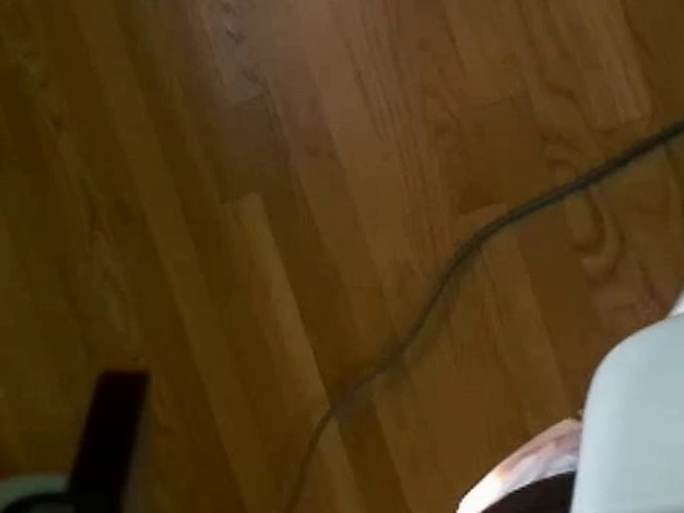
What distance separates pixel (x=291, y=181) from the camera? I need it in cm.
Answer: 134 cm
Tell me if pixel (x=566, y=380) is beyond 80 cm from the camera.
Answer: yes
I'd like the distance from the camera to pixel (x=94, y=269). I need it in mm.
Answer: 1498 mm
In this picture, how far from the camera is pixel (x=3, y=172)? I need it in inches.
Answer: 60 in
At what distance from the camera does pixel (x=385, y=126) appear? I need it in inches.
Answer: 50 in
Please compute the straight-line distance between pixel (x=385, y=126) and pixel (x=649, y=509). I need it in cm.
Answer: 102 cm
